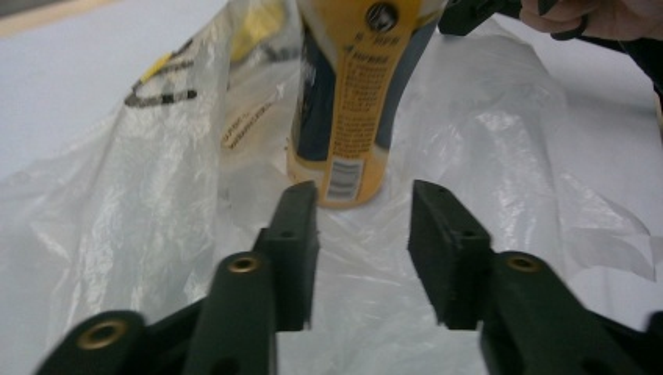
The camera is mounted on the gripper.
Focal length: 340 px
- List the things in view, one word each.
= container, bag, gripper, hand, table
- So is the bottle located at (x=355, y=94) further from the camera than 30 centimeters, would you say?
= nope
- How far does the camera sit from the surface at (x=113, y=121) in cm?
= 22.3
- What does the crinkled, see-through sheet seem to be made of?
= Thin clear plastic
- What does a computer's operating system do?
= It manages the computer's hardware and lets other programs run on it.
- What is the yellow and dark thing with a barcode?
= It looks like a drink bottle or similar container with a printed label.
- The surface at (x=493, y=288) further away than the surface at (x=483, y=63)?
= nope
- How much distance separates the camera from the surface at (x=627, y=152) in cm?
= 27.3
